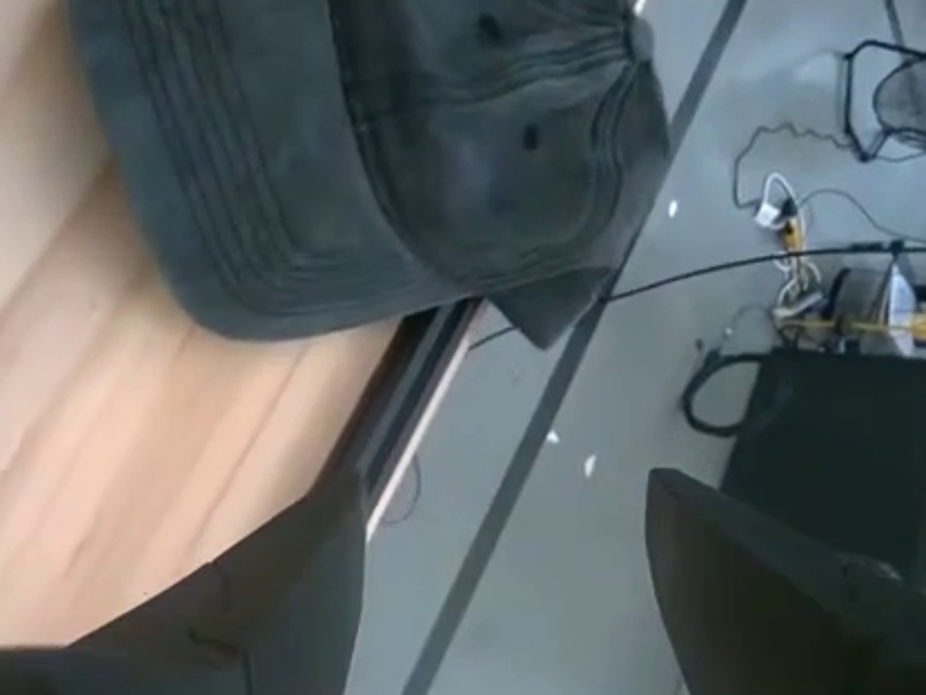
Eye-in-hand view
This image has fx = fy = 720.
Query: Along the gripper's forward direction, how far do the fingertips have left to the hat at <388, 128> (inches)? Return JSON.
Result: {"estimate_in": 5.7}
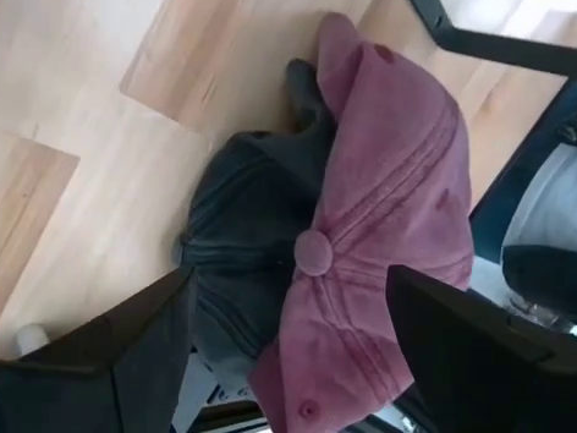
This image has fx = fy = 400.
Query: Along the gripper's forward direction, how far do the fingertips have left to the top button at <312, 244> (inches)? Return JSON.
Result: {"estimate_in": 1.4}
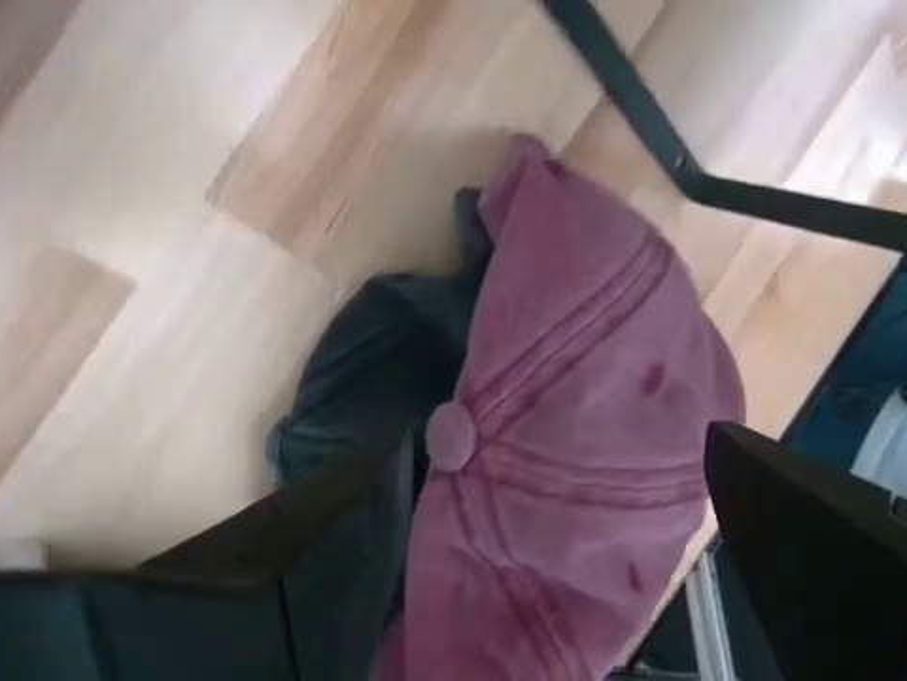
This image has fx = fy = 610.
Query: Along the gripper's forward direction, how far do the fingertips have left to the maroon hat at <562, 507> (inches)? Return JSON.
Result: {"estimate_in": 1.5}
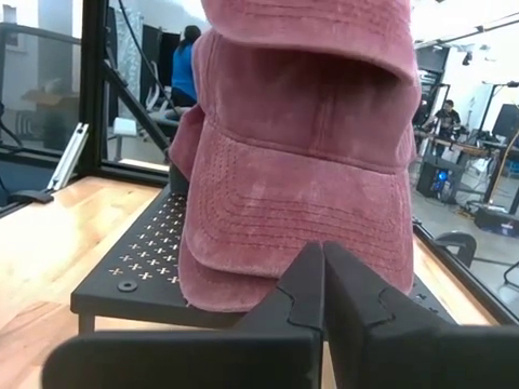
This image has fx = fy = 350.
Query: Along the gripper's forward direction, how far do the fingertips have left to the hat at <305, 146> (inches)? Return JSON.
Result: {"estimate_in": 2.4}
